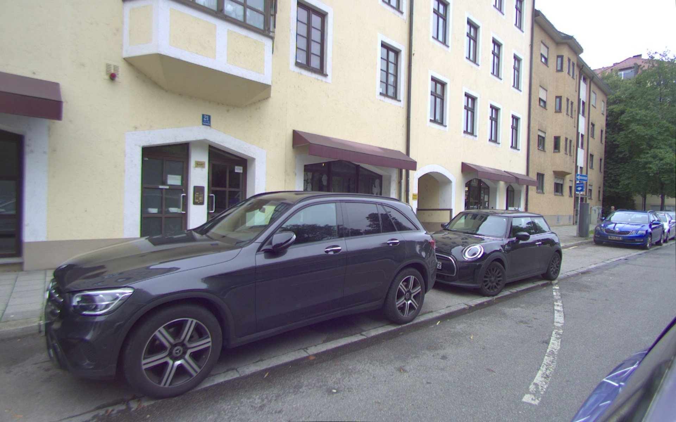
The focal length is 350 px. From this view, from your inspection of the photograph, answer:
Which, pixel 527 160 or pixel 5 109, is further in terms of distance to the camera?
pixel 527 160

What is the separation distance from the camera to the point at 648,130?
30786 millimetres

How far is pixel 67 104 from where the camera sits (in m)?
6.42

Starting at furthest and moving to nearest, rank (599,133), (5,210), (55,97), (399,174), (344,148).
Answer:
(599,133), (399,174), (344,148), (5,210), (55,97)

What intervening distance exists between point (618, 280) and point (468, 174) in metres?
9.66

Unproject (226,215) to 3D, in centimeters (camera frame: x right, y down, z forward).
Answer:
(-139, 11, 455)

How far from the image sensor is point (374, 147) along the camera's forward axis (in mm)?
11700

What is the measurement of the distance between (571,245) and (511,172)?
6.50m

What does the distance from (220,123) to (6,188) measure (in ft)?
13.5

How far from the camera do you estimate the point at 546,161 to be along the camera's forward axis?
23.5 metres

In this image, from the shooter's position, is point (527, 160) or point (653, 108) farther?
point (653, 108)

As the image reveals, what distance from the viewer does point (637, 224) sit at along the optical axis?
13677 mm

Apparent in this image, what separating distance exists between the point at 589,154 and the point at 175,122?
115 ft

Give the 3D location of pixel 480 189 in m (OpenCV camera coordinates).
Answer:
(7.71, -0.88, 18.27)

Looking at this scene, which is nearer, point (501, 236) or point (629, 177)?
point (501, 236)

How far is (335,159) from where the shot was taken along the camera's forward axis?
1147 cm

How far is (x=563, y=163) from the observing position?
81.1 ft

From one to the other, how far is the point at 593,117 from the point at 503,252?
110 feet

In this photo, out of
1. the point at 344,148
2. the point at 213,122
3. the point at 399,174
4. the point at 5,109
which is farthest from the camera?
the point at 399,174

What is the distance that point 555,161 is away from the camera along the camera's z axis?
24.6 meters

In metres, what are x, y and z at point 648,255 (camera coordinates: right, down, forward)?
(10.52, 1.55, 11.68)

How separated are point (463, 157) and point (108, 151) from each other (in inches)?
555

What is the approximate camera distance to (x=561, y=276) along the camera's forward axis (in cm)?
784
